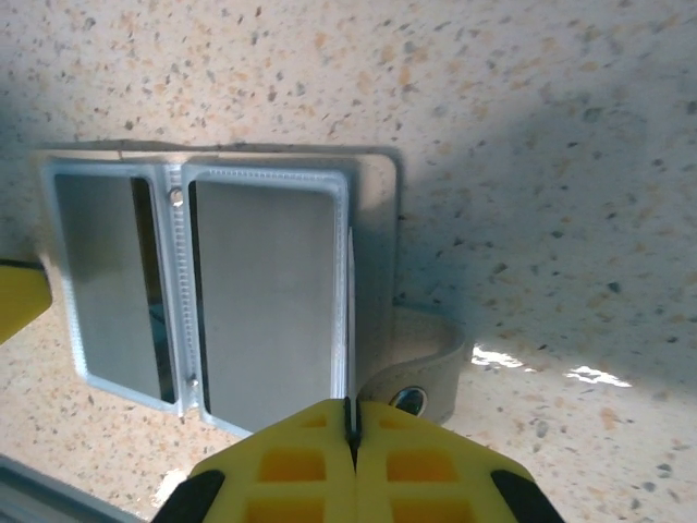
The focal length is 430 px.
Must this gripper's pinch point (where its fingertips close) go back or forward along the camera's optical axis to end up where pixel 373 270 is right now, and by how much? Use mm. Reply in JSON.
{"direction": "forward", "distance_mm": 30}

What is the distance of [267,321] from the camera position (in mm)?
137

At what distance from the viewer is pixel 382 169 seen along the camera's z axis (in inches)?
4.58

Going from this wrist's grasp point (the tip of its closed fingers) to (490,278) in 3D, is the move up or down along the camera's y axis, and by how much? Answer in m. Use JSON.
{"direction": "up", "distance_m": 0.031}

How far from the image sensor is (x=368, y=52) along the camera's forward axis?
0.11 meters

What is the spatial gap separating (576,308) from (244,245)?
0.313 ft

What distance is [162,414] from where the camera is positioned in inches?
7.34

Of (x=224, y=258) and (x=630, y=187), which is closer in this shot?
(x=630, y=187)

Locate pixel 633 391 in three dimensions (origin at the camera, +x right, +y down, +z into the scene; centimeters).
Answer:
(6.9, 3.1, 10.3)

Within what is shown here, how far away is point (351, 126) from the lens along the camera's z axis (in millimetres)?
117

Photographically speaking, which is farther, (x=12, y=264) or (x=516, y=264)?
(x=12, y=264)

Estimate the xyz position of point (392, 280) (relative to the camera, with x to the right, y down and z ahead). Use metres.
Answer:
(0.012, 0.004, 0.123)

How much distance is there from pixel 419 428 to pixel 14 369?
0.837ft

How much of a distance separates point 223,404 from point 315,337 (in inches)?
2.10

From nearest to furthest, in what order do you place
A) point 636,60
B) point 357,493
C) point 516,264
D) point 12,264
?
point 357,493
point 636,60
point 516,264
point 12,264

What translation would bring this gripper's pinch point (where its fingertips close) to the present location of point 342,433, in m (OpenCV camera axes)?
(-0.003, -0.005, -0.018)

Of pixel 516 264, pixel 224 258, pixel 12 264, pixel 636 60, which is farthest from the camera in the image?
pixel 12 264

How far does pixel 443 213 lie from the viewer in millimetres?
112

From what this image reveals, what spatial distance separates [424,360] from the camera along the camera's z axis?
109 millimetres

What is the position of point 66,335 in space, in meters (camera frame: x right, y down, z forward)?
(-0.136, 0.033, 0.203)

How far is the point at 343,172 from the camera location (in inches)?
4.66

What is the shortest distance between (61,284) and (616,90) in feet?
0.73

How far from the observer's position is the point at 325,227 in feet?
0.40

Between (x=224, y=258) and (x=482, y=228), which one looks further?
(x=224, y=258)

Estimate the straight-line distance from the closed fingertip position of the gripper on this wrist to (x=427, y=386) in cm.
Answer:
2.4

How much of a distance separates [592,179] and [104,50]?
162 millimetres

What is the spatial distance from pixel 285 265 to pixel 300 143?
0.04 meters
